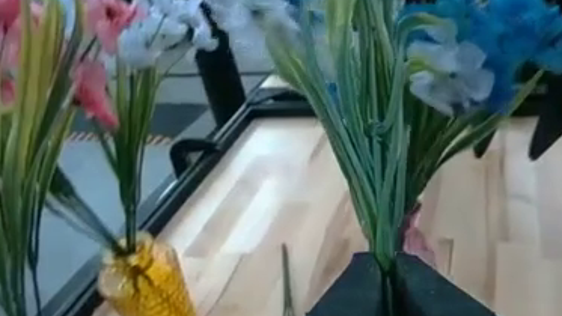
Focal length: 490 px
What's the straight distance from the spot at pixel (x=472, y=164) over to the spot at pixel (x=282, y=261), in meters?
around 0.281 meters
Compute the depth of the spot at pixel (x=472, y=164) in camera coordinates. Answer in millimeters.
around 615 millimeters
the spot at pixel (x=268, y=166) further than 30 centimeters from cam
yes
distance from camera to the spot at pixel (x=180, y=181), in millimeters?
around 698 millimeters
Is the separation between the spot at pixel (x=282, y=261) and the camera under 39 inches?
yes
